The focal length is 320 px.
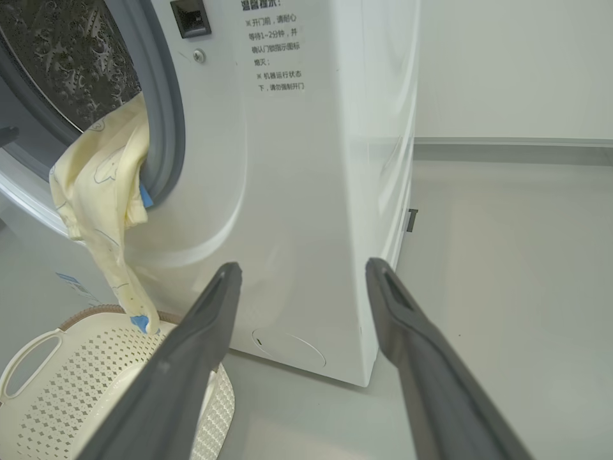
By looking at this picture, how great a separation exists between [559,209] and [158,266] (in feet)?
2.416

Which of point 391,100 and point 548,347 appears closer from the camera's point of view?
point 391,100

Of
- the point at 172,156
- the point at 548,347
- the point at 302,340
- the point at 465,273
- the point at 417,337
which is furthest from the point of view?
the point at 465,273

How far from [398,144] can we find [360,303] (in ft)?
0.669

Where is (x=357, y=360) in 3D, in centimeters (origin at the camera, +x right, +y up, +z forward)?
(5.9, -15.1, 36.1)

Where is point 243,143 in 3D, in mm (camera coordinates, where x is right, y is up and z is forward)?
(-44, 61, 219)

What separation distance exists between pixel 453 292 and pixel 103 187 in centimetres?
52.6

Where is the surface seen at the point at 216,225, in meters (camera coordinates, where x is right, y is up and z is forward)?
(-0.089, 0.005, 0.309)

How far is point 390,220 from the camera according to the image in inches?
15.95

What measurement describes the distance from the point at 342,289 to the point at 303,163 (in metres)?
0.126

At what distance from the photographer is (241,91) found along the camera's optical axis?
187mm

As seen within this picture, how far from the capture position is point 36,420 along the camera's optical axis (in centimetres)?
41.5

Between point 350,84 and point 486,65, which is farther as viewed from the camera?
point 486,65

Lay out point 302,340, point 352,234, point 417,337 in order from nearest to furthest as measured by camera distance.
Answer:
point 417,337 → point 352,234 → point 302,340

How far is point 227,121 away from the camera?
22.5 centimetres

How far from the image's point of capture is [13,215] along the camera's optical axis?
444 millimetres

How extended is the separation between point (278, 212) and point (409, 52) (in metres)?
0.270

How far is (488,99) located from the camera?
2.091 ft

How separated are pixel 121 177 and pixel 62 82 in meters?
0.293

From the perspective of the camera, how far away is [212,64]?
0.200 m

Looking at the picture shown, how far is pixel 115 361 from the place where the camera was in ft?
1.681

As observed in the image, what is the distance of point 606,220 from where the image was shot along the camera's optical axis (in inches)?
22.65

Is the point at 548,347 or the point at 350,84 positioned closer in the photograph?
the point at 350,84
